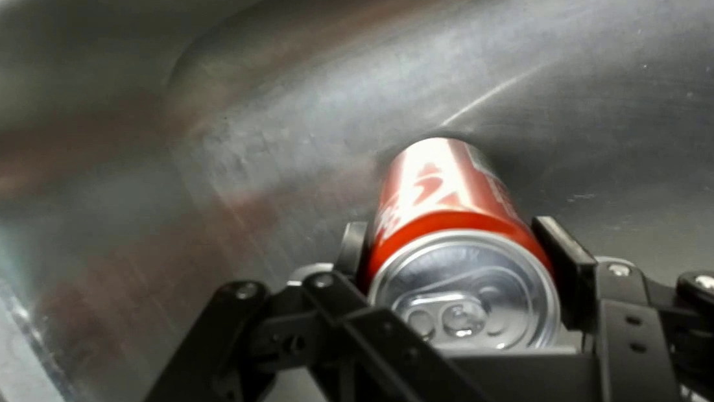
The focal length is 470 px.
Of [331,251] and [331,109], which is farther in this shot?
[331,251]

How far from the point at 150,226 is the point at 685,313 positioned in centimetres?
18.2

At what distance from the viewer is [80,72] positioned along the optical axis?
15.1 cm

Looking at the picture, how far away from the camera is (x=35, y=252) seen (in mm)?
146

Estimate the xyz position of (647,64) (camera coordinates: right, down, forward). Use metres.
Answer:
(0.122, -0.057, 0.197)

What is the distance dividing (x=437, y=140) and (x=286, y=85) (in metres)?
0.076

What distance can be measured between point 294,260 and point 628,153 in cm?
17.0

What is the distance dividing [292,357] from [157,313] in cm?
9.3

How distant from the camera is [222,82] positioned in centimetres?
22.2

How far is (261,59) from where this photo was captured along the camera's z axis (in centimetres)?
21.9

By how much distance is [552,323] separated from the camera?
0.133 m

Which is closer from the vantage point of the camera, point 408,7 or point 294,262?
point 408,7

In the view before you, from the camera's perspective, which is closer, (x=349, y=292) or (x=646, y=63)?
(x=349, y=292)

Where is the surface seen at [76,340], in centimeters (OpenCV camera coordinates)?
(-8.8, 4.4, 15.0)

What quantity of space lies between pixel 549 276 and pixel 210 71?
0.555 ft

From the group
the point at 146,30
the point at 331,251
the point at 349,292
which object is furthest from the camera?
the point at 331,251

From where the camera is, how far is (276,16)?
21.1 centimetres

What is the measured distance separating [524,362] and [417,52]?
6.04 inches

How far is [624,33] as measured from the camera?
194 mm

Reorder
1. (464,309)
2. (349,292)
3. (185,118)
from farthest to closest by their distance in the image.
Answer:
(185,118) → (464,309) → (349,292)

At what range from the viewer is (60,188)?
0.156 meters

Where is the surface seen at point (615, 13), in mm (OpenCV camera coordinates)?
(106, -77, 192)

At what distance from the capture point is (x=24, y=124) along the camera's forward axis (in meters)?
0.141
